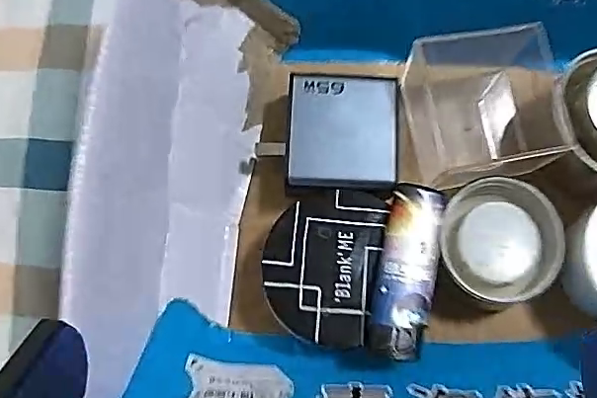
The grey square block at (342, 127) is the target. Which way does the round tin at (500, 246) have to move in the image to reach it, right or left?
Options: right | left
left
Is the gripper opening of 10 cm too narrow to fit around the grey square block at (342, 127)?
Options: Yes | No
No
When the grey square block at (342, 127) is moved to the round tin at (500, 246), is the motion up or down in the image?
Options: down | up
down
Toward the black disc in the image: is the grey square block at (342, 127) moved up or down?
Options: up | down
down
